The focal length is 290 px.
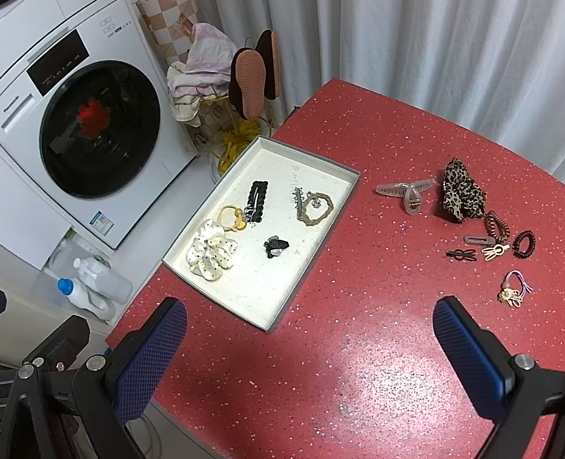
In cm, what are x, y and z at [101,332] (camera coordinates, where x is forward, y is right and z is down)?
(89.6, -68.5, 38.7)

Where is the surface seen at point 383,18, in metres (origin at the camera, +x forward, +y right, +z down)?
(0.609, 0.262, -0.572)

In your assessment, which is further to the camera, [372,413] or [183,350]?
[183,350]

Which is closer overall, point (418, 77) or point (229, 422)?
point (229, 422)

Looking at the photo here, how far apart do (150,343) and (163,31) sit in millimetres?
1122

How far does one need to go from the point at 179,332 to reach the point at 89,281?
1.047m

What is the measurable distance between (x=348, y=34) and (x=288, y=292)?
2.313 ft

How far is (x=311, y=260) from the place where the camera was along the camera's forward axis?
0.410m

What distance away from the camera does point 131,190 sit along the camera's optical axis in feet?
3.542

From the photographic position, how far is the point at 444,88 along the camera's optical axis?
2.129 ft

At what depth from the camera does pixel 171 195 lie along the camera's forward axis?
1277mm

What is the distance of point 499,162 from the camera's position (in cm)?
47.1

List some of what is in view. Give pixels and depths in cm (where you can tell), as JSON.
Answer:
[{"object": "leopard scrunchie", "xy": [462, 196], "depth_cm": 41.5}, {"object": "red desk", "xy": [364, 367], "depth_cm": 35.5}, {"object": "pink tie", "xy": [514, 287]}]

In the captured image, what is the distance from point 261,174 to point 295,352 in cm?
31.3

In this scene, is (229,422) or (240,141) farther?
(240,141)

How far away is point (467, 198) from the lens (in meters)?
0.411

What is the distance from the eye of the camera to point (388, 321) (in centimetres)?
37.9

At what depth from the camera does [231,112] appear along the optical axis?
1.242 metres
